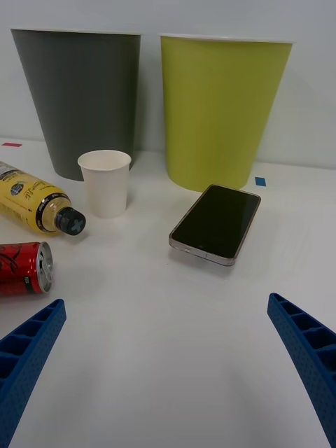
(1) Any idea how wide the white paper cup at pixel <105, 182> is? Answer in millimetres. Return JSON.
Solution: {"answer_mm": 61}
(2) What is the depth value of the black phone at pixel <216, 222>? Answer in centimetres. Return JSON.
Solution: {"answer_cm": 34.2}
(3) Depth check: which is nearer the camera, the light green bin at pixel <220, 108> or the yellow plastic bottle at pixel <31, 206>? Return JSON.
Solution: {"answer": "yellow plastic bottle"}
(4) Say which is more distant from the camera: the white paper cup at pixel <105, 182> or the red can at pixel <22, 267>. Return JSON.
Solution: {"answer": "white paper cup"}
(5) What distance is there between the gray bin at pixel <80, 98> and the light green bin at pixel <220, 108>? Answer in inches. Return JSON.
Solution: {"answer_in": 8.3}
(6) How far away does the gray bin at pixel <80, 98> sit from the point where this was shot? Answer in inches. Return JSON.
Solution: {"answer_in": 16.3}
